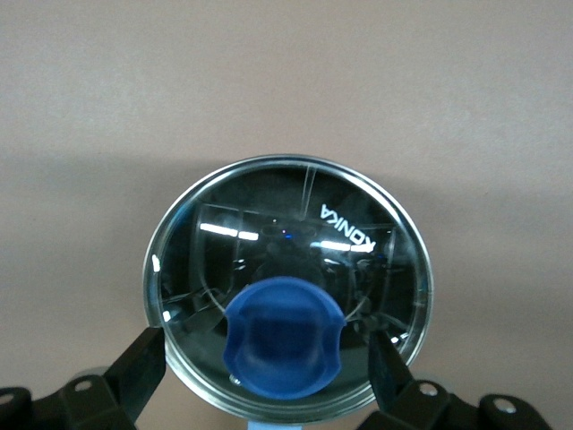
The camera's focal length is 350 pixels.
measured depth of the blue knob seen at <282, 346>:
16.1 centimeters
the blue knob seen at <282, 346> span across:
5.1 centimeters
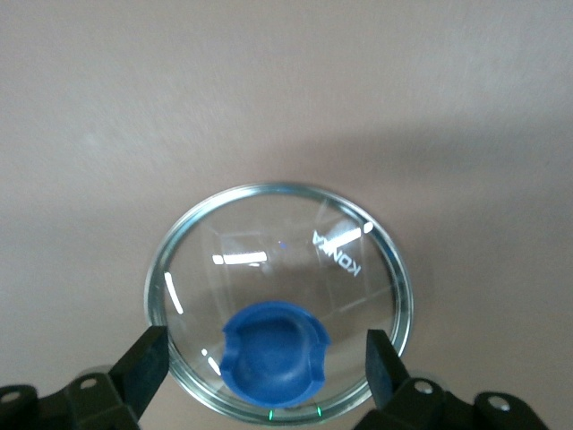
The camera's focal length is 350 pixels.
measured depth of the blue knob seen at <273, 350>:
17.8 centimeters
